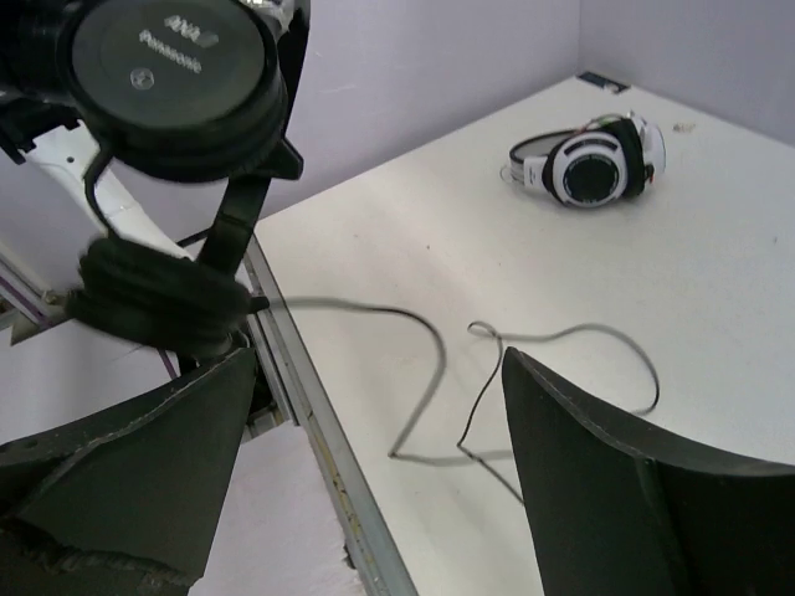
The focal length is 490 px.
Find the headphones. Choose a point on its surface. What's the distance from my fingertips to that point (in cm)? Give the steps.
Where the fingertips would meet: pixel (377, 359), depth ≈ 14.9 cm
Headphones: pixel (594, 164), depth ≈ 59.9 cm
Ahead = object depth - fingertip depth = 59.9 - 14.9 = 45.0 cm
Right of the fingertips ≈ 24.9 cm
Down from the fingertips ≈ -19.1 cm
Total distance = √(ahead² + right² + down²) = √(45.0² + 24.9² + (-19.1)²) = 54.9 cm
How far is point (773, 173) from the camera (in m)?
0.62
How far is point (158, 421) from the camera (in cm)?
8.9
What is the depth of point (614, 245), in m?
0.60
